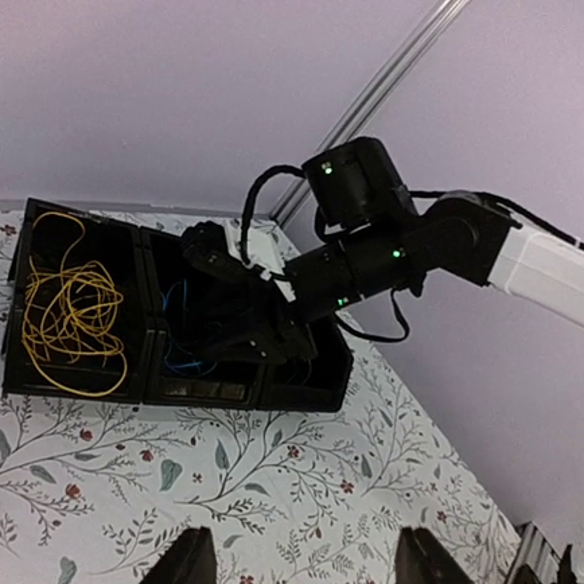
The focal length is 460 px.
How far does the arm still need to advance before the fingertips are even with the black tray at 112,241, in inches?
about 14.3 in
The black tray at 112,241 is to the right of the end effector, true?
no
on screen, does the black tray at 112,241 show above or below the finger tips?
above
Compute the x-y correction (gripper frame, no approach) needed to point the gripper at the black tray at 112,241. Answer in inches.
left by 7.8 in and down by 1.3 in
